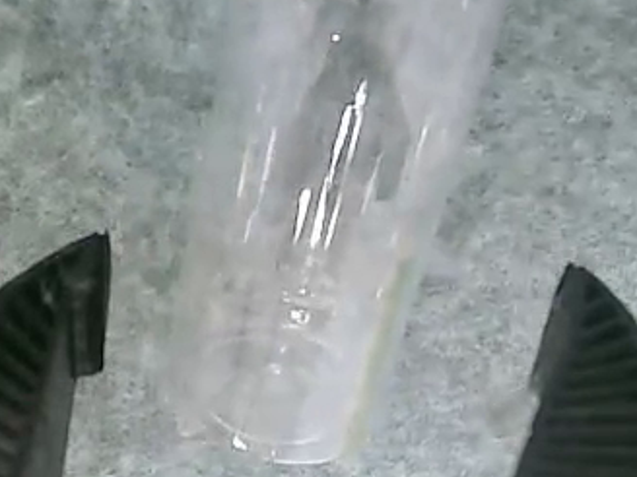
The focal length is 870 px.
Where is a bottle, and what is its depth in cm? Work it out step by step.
Location: (360, 43)
Endpoints: (217, 92), (460, 146)
Apparent size = sqrt((460 - 217)^2 + (146 - 92)^2) = 249 px
Physical size ≈ 5.0 cm
Depth = focal length * physical size / apparent size = 870 * 5.0 / 249 = 17.5 cm
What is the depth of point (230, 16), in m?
0.164
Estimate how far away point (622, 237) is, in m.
0.185
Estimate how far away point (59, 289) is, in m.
0.116
